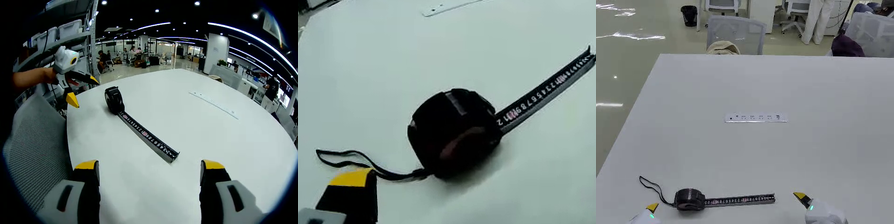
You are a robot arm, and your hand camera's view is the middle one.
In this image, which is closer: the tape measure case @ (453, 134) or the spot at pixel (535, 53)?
The tape measure case @ (453, 134).

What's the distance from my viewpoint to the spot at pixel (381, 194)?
About 21.5 centimeters.

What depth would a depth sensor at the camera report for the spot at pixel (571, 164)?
About 19.1 centimeters.

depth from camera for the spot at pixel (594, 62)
About 27.6 centimeters.

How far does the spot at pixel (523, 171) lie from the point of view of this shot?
About 20.2 centimeters.

